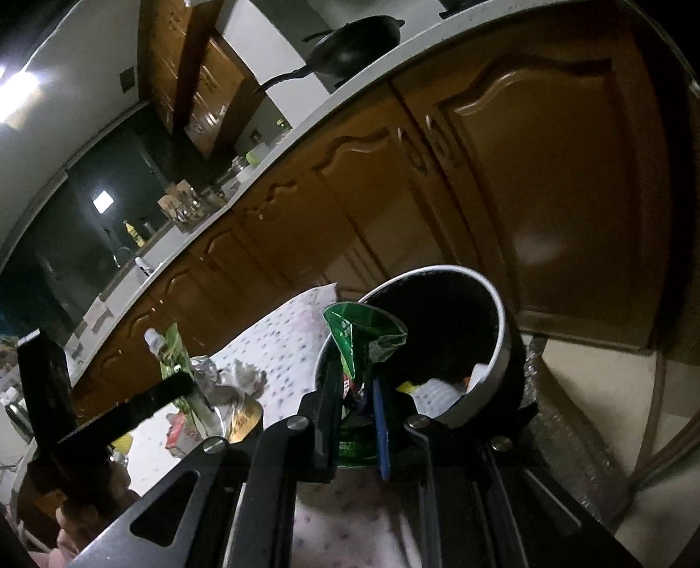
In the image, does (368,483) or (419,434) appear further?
(368,483)

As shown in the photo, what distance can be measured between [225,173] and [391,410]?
7.544 ft

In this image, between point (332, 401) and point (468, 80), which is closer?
point (332, 401)

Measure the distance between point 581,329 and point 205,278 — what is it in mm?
1746

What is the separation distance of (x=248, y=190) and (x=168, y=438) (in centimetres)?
111.9

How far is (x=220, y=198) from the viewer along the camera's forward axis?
1.812 metres

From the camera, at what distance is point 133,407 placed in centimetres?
12.7

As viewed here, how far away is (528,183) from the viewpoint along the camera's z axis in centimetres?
39.0

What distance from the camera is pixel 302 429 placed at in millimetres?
74

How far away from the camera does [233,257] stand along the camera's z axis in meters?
1.562

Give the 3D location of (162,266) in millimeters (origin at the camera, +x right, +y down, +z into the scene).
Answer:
(-1080, -115, 1314)

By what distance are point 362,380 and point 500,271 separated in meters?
0.608

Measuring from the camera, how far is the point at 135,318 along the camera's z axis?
4.043 ft

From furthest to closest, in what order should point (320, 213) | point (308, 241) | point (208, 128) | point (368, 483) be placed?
point (208, 128), point (308, 241), point (320, 213), point (368, 483)

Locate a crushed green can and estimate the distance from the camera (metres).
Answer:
[364,335], 0.119 metres

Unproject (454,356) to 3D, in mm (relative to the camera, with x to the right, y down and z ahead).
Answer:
(140, 96, 340)

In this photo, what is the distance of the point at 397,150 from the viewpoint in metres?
0.537

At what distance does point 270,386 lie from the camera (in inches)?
13.73
